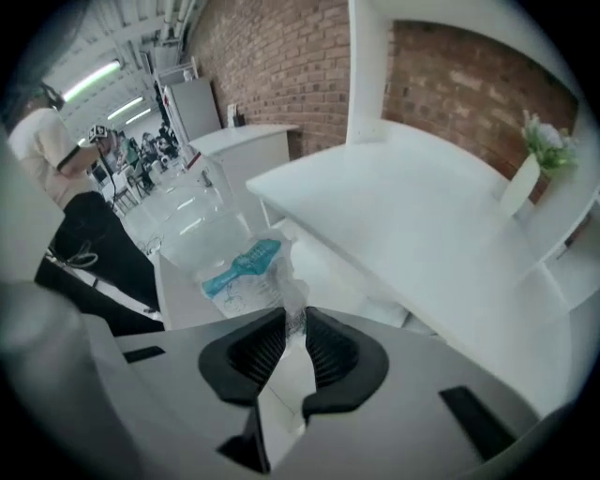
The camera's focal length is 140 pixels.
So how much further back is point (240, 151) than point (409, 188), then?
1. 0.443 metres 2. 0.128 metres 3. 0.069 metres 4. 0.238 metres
1. 0.443 metres
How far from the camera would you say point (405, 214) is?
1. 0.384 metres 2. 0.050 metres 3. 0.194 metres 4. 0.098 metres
3. 0.194 metres
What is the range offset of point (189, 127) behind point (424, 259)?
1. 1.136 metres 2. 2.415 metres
1. 1.136 metres
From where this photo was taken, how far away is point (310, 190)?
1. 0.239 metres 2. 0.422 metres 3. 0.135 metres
1. 0.239 metres
